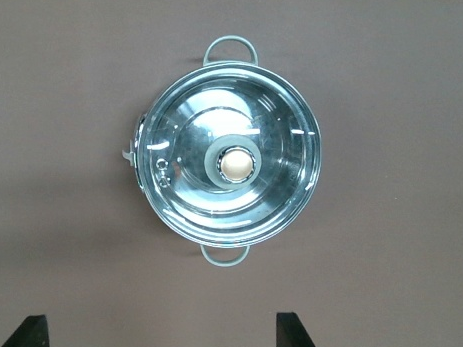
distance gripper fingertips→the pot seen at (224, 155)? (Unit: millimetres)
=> I'd put it at 316 mm.
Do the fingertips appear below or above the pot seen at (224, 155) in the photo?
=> The fingertips appear below the pot seen at (224, 155) in the photo.
